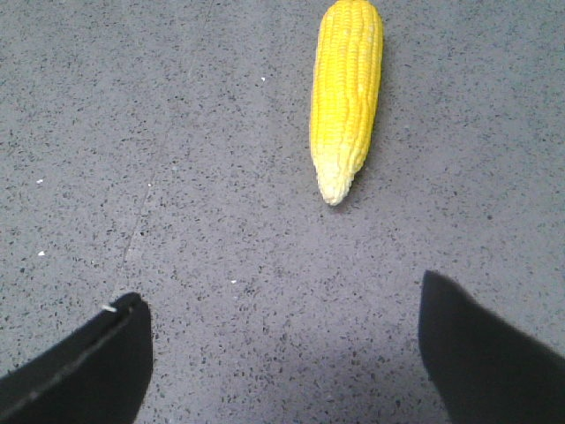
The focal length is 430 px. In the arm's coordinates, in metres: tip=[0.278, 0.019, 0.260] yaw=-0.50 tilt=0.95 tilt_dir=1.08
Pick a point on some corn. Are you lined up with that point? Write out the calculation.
Corn: pixel (351, 33)
Going straight down, the gripper lands at: (296, 411)
Offset right in the image ≈ 0.050 m
Offset up in the image ≈ 0.249 m
Image right, in the arm's axes = (cos(yaw), sin(yaw)) = (cos(-0.50), sin(-0.50)) = (0.878, -0.479)
Image up, in the arm's axes = (-sin(yaw), cos(yaw)) = (0.479, 0.878)
Move = offset right * image right + offset up * image up = 0.050 * (0.878, -0.479) + 0.249 * (0.479, 0.878) = (0.163, 0.195) m
New position = tip + move = (0.278, 0.019) + (0.163, 0.195) = (0.441, 0.214) m
Distance to move = sqrt(0.163^2 + 0.195^2) = 0.254 m
Lined up (within 0.02 m)? 0.254 >= 0.02, so no
